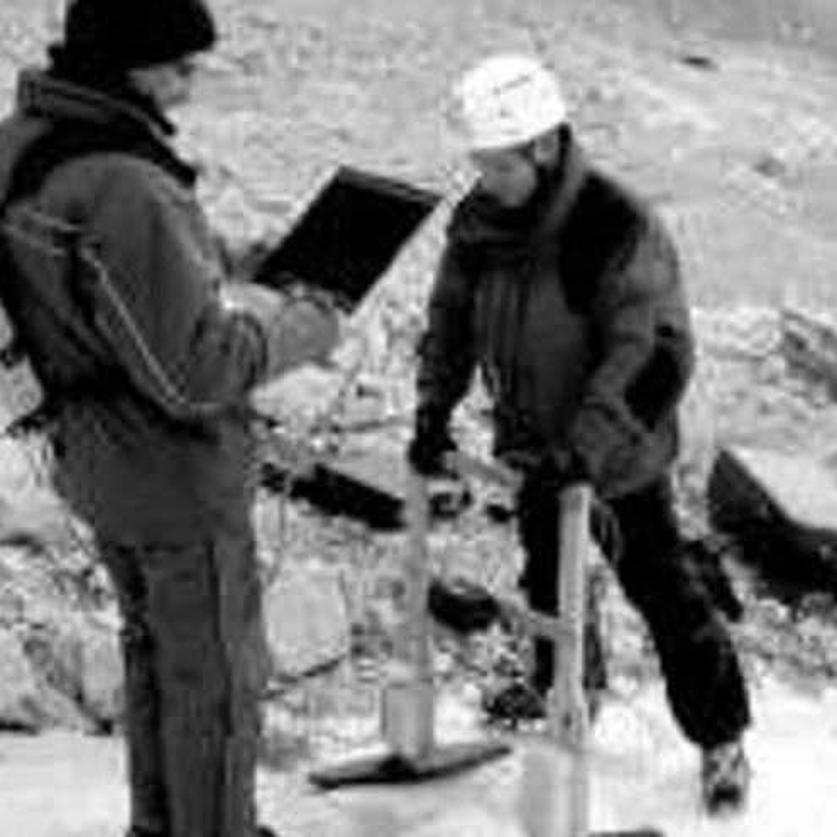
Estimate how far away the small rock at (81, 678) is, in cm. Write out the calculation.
Endpoints: (29, 622), (122, 712)
Physical size ~ 35.8 cm
Size in the image = sqrt((122 - 29)**2 + (712 - 622)**2) = 129 px
Focal length ~ 2780 px
Depth = focal length * physical size / size in the image = 2780 * 35.8 / 129 = 771.5 cm
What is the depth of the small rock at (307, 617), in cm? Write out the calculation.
Endpoints: (297, 567), (297, 678)
Physical size ~ 32.7 cm
Size in the image = 678 - 567 = 111 px
Depth = focal length * physical size / size in the image = 2780 * 32.7 / 111 = 819.0 cm
